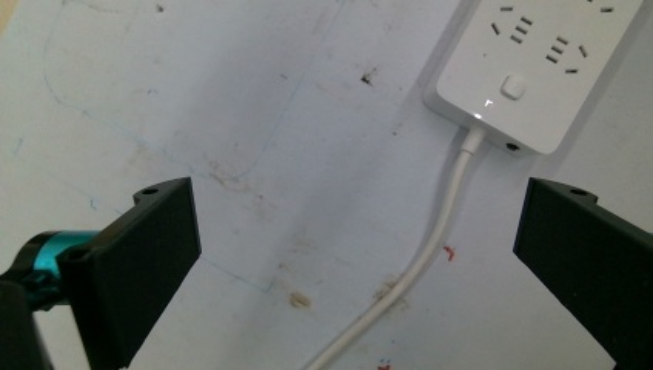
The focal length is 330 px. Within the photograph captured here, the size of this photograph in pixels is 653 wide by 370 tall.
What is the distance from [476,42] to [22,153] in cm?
32.5

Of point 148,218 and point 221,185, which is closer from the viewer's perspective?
point 148,218

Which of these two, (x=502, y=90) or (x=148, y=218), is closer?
(x=148, y=218)

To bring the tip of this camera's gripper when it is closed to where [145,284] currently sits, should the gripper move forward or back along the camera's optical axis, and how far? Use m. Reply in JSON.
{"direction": "back", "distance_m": 0.040}

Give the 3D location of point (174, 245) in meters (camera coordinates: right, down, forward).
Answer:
(-0.039, 0.016, 0.086)

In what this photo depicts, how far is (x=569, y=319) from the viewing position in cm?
23.5

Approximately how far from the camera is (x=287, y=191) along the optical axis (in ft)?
0.781

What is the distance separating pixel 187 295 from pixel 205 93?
5.75 inches

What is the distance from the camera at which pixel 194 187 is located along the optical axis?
239 mm

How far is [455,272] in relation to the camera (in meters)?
0.236

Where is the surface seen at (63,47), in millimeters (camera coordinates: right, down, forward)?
(-190, -100, 241)

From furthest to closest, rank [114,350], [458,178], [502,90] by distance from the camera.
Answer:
[458,178] > [502,90] > [114,350]

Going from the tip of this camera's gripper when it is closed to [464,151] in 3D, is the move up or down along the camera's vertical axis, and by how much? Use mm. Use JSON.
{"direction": "up", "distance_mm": 28}

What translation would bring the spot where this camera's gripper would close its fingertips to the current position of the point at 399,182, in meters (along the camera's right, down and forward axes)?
(0.042, -0.008, 0.124)

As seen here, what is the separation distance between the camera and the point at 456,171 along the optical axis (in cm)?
22.5

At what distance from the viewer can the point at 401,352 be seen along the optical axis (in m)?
0.237

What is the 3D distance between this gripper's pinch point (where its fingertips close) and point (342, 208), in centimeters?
12.5

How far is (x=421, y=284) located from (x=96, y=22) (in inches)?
11.86

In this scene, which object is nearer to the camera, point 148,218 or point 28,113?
point 148,218

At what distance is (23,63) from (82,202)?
0.360 ft

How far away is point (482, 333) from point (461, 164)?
0.123m

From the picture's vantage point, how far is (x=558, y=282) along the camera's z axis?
86mm

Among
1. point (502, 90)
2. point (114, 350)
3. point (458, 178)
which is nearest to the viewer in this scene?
point (114, 350)

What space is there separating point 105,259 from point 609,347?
0.104 metres

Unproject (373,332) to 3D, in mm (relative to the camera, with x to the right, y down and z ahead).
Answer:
(35, 106, 237)

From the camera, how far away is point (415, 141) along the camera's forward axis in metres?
0.236

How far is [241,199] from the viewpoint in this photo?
0.239 metres
